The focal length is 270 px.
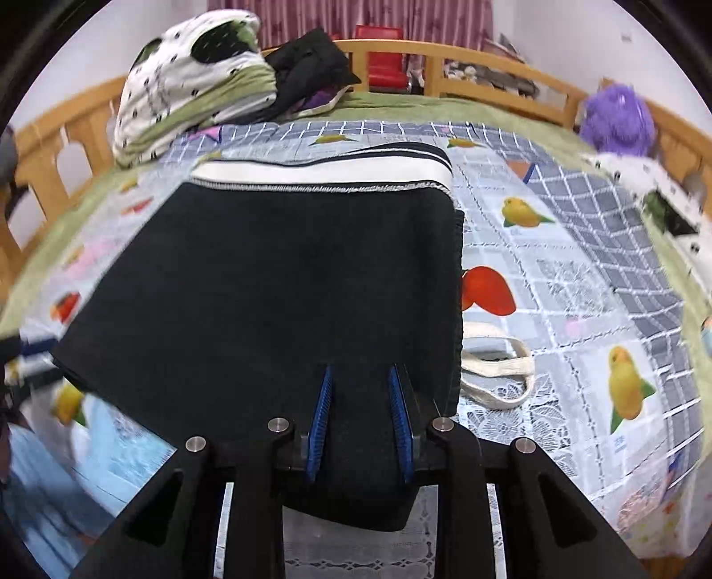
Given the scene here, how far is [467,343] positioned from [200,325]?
0.585 ft

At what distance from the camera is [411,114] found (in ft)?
2.037

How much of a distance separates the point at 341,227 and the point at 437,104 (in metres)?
0.856

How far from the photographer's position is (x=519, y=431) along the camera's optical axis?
136mm

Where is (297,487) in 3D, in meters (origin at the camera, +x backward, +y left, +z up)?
(-0.060, 0.017, -0.049)

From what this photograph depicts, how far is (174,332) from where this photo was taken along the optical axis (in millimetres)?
149

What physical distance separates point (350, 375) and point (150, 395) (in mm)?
127

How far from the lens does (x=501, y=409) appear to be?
5.78 inches

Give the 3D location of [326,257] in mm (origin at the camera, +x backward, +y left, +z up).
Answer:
(-168, 22, 29)

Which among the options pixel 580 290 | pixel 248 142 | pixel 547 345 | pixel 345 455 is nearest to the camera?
pixel 345 455

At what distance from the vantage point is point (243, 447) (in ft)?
0.213

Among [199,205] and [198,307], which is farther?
[199,205]

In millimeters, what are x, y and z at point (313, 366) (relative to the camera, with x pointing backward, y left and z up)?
(-133, 24, -31)

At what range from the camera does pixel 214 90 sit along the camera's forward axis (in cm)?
47.3

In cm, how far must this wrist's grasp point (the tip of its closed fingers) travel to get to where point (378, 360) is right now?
1.2

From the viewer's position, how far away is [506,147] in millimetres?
454

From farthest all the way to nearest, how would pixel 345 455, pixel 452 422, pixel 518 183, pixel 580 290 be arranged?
1. pixel 518 183
2. pixel 580 290
3. pixel 345 455
4. pixel 452 422

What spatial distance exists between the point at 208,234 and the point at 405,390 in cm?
19.7

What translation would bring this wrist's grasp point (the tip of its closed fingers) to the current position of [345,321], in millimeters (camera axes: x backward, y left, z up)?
(-15, 10, 27)

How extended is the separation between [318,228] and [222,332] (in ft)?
0.308

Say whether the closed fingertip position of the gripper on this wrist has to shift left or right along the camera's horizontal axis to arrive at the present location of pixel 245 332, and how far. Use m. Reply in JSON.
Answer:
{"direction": "left", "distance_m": 0.068}

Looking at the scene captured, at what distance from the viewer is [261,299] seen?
6.23 inches

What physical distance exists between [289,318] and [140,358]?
0.113 metres

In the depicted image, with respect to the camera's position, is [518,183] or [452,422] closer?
[452,422]

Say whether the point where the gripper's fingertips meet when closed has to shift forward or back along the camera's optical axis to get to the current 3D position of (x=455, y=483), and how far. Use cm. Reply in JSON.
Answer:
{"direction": "back", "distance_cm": 7.7}

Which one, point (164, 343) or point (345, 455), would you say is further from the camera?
point (164, 343)

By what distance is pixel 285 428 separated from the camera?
7.4 cm
